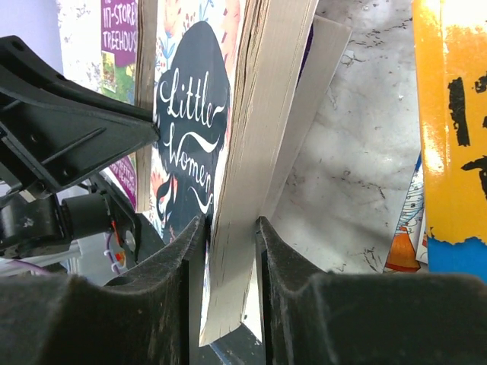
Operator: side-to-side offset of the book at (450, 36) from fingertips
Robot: right: 0.06 m
